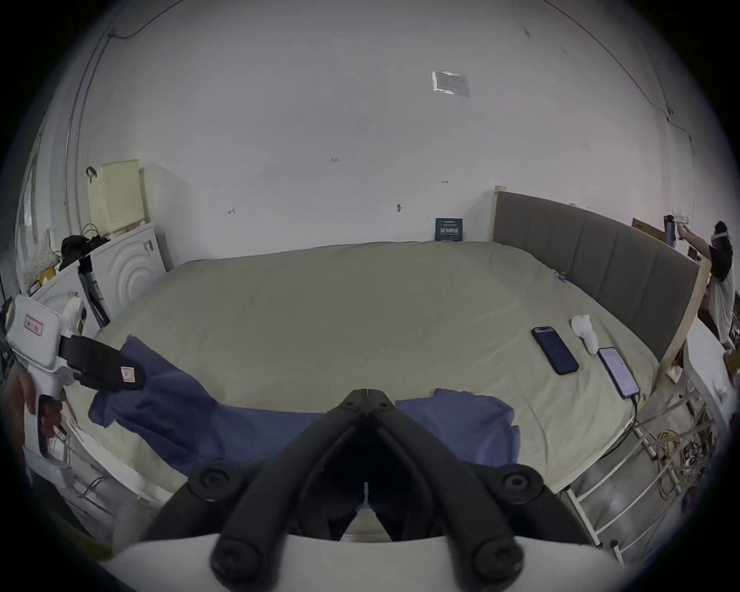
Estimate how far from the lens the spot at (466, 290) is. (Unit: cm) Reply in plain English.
It's 63.1 centimetres away.
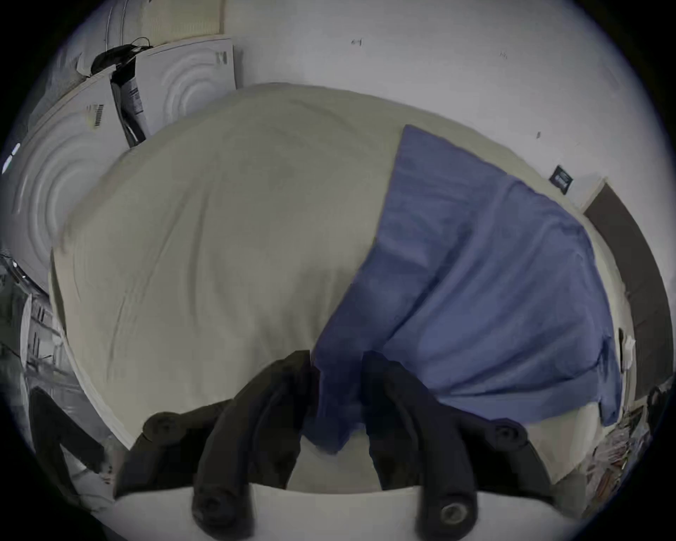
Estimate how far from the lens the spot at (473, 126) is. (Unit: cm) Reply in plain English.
It's 64.0 centimetres away.
